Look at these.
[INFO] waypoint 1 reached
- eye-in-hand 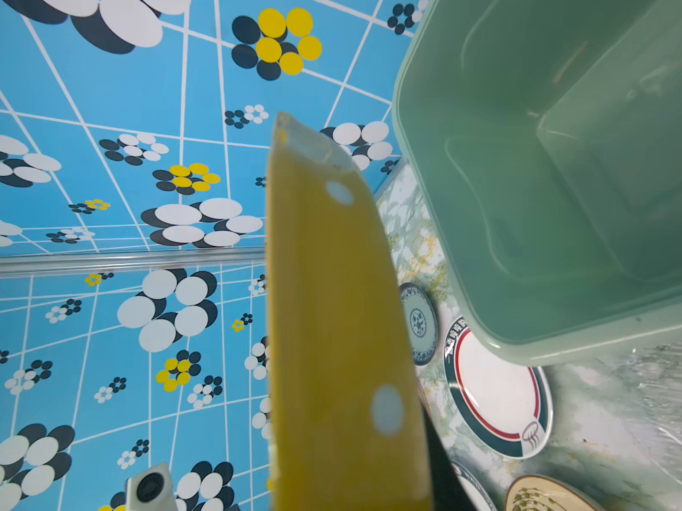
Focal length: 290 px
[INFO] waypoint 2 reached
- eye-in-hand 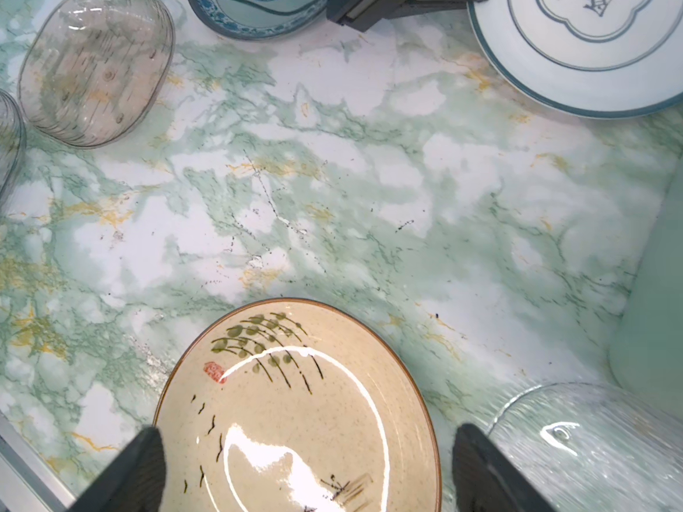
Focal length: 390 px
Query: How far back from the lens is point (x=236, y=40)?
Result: 30.1 centimetres from the camera.
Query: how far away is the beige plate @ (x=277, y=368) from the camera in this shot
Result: Estimated at 27.3 centimetres.
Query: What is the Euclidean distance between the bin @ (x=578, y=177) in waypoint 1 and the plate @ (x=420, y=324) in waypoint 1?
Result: 36.0 centimetres
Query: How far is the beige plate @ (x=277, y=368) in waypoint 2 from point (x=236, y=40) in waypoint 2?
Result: That's roughly 24.3 centimetres.
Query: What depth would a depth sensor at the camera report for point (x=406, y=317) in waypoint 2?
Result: I'd estimate 27.5 centimetres.
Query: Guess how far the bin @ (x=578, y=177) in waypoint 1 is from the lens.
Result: Somewhere near 28.2 centimetres.
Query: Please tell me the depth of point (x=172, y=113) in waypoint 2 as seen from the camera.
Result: Its depth is about 31.6 centimetres.
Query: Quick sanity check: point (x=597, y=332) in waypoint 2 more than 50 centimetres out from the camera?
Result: No.
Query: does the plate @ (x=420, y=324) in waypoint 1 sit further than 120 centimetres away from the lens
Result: No.
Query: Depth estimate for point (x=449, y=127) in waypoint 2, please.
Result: Maybe 29.0 centimetres.
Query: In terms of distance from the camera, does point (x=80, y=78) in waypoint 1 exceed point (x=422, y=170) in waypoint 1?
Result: Yes.
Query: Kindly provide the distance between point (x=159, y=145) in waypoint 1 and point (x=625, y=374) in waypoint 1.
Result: That's roughly 70.1 centimetres.
